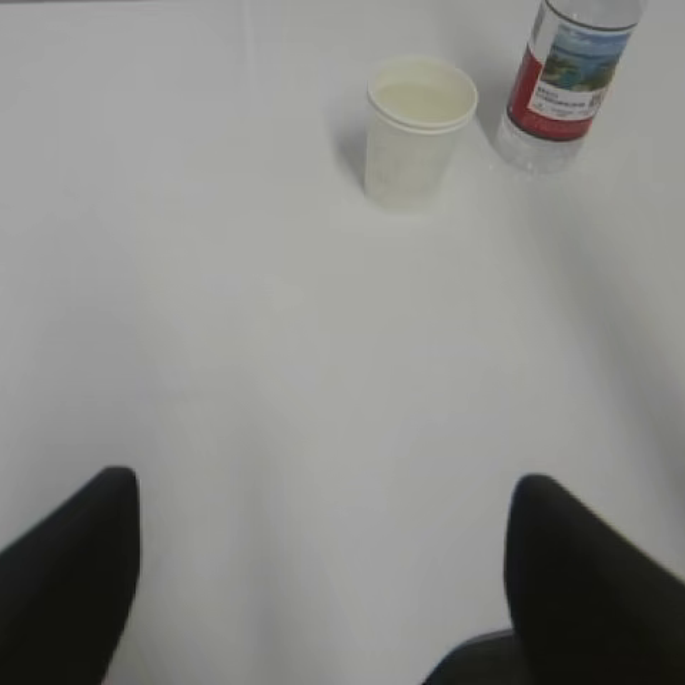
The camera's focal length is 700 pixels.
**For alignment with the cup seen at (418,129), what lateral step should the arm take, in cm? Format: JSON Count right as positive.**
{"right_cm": 5.7}

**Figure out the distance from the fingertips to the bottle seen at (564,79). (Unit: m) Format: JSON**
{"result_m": 0.427}

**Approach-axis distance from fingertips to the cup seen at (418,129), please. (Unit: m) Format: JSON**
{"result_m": 0.344}

